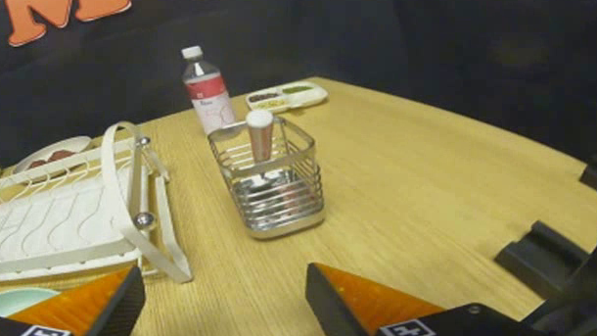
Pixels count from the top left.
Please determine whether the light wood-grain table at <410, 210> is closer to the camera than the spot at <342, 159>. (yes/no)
Yes.
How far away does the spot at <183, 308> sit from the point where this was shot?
Close to 19.8 centimetres.
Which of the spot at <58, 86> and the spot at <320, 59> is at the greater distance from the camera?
The spot at <320, 59> is the more distant one.
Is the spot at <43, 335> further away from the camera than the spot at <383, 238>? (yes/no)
No.
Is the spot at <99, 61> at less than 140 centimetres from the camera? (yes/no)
Yes.
